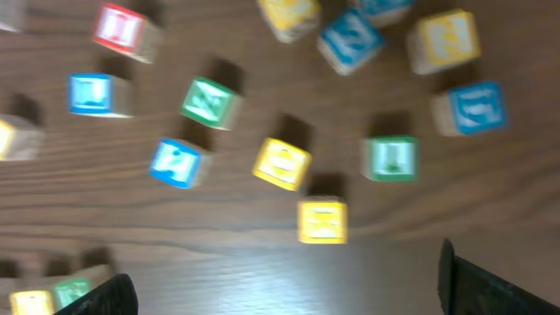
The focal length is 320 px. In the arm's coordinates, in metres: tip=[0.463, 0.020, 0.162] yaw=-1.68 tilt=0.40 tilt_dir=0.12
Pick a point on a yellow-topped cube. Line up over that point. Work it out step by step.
Yellow-topped cube: at (282, 162)
Spot straight below the gripper: (298, 209)
Gap right in the picture ≈ -0.010 m
Gap up in the picture ≈ 0.038 m
Picture right, in the arm's axes = (cos(yaw), sin(yaw)) = (cos(-1.68), sin(-1.68)) = (-0.109, -0.994)
Picture up, in the arm's axes = (-sin(yaw), cos(yaw)) = (0.994, -0.109)
Move = gap right · picture right + gap up · picture up = -0.010 · (-0.109, -0.994) + 0.038 · (0.994, -0.109) = (0.039, 0.006) m
Target = tip + move = (0.463, 0.020) + (0.039, 0.006) = (0.502, 0.026) m
Distance to move = √(0.039² + 0.006²) = 0.039 m
Lined up before moving (within 0.02 m)? 0.039 ≥ 0.02, so no
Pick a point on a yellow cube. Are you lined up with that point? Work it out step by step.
Yellow cube: at (322, 213)
Spot straight below the gripper: (298, 209)
Gap right in the picture ≈ 0.019 m
Gap up in the picture ≈ 0.003 m
Picture right, in the arm's axes = (cos(yaw), sin(yaw)) = (cos(-1.68), sin(-1.68)) = (-0.109, -0.994)
Picture up, in the arm's axes = (-sin(yaw), cos(yaw)) = (0.994, -0.109)
Move = gap right · picture right + gap up · picture up = 0.019 · (-0.109, -0.994) + 0.003 · (0.994, -0.109) = (0.001, -0.019) m
Target = tip + move = (0.463, 0.020) + (0.001, -0.019) = (0.464, 0.001) m
Distance to move = √(0.001² + (-0.019)²) = 0.019 m
Lined up (within 0.02 m)? 0.019 < 0.02, so yes
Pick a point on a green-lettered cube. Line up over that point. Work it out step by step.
Green-lettered cube: at (213, 101)
Spot straight below the gripper: (298, 209)
Gap right in the picture ≈ -0.061 m
Gap up in the picture ≈ 0.082 m
Picture right, in the arm's axes = (cos(yaw), sin(yaw)) = (cos(-1.68), sin(-1.68)) = (-0.109, -0.994)
Picture up, in the arm's axes = (-sin(yaw), cos(yaw)) = (0.994, -0.109)
Move = gap right · picture right + gap up · picture up = -0.061 · (-0.109, -0.994) + 0.082 · (0.994, -0.109) = (0.088, 0.052) m
Target = tip + move = (0.463, 0.020) + (0.088, 0.052) = (0.551, 0.072) m
Distance to move = √(0.088² + 0.052²) = 0.102 m
Lined up before moving (within 0.02 m)? 0.102 ≥ 0.02, so no
